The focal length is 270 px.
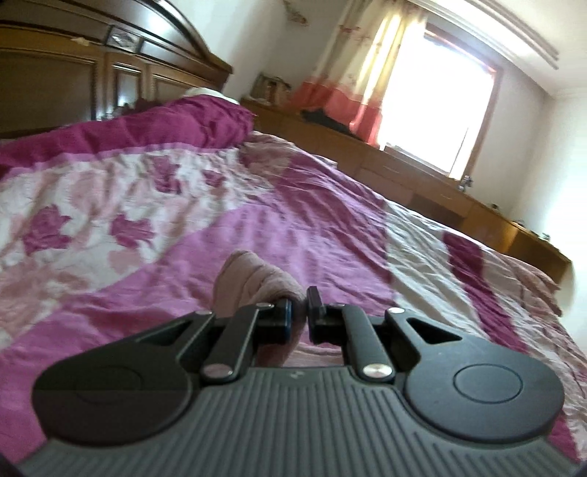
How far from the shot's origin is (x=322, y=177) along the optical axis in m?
1.061

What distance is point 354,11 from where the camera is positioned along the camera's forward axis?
2139 millimetres

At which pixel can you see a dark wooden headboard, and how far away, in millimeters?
(110, 55), 664 millimeters

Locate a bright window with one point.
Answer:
[433,106]

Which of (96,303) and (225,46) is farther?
(225,46)

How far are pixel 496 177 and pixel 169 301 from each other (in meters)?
3.441

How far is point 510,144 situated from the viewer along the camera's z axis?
2428 millimetres

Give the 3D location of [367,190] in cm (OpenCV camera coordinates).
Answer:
(30.0, -14.4, 114.6)

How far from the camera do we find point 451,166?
2.698 metres

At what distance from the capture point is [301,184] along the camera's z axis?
990mm

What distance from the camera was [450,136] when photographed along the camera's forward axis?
260.1 centimetres

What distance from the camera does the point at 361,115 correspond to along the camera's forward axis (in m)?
2.410

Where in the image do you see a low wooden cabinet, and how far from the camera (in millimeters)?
(422,176), 2287 millimeters

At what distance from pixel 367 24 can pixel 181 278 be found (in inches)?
113.74

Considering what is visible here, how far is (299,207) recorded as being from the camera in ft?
2.789

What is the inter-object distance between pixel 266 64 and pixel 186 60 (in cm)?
149.9

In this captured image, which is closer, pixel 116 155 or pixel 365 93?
pixel 116 155

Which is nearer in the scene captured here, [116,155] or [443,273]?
[116,155]

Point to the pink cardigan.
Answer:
(250,283)

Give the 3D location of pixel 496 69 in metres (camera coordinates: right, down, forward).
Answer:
(2.380, -1.852, 2.211)

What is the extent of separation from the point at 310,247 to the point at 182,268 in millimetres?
329
